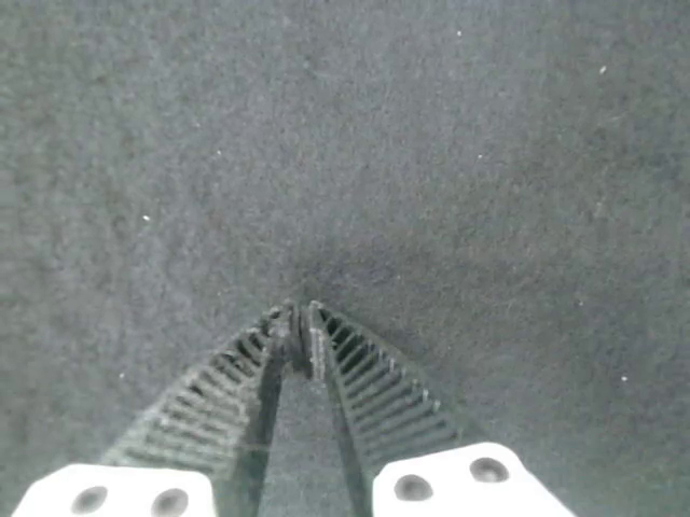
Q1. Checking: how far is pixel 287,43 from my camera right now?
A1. I'd estimate 0.120 m.

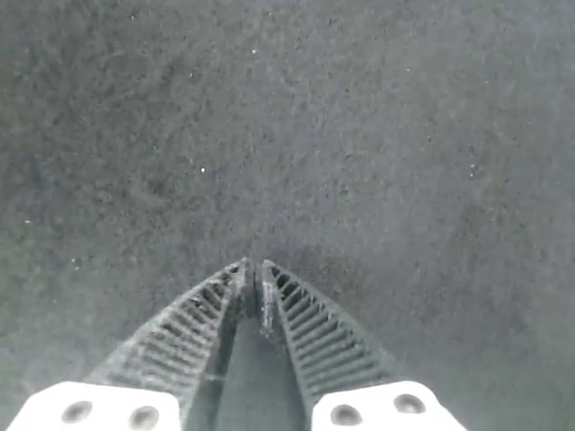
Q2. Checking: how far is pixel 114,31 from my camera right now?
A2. I'd estimate 0.149 m.

